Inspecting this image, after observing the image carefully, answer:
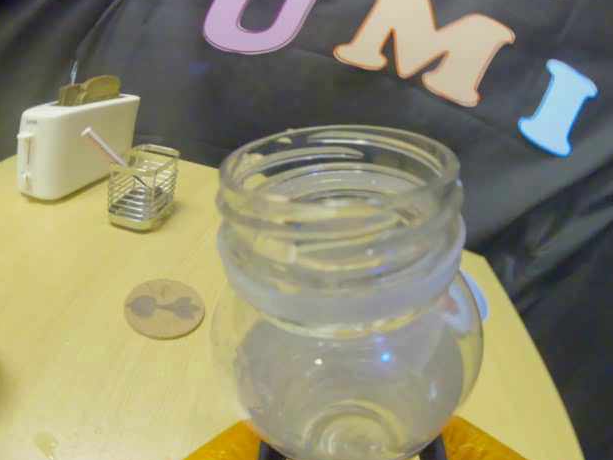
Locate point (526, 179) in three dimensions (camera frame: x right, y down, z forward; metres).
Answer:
(0.499, -0.161, 0.638)

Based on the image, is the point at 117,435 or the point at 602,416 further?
the point at 602,416

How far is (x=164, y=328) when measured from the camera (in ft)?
0.907

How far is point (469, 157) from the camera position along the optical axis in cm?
66.5

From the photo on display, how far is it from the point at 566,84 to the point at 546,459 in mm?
858

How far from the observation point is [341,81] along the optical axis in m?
0.655

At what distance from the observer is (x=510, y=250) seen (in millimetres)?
720

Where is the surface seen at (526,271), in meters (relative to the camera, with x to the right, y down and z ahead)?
(0.565, 0.102, 0.706)

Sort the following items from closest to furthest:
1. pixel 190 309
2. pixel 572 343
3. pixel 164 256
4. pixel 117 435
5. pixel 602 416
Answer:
pixel 117 435
pixel 190 309
pixel 164 256
pixel 602 416
pixel 572 343

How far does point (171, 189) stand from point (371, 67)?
1.638ft

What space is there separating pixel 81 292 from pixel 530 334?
3.523 feet

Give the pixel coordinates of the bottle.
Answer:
[345, 315]

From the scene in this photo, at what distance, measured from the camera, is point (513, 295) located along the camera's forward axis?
0.747 metres

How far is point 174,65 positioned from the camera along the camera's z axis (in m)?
0.684

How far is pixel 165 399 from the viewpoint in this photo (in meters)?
0.214

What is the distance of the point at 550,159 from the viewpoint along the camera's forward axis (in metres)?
0.609

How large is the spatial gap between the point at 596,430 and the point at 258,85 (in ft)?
4.251

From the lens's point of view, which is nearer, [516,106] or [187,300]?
[187,300]
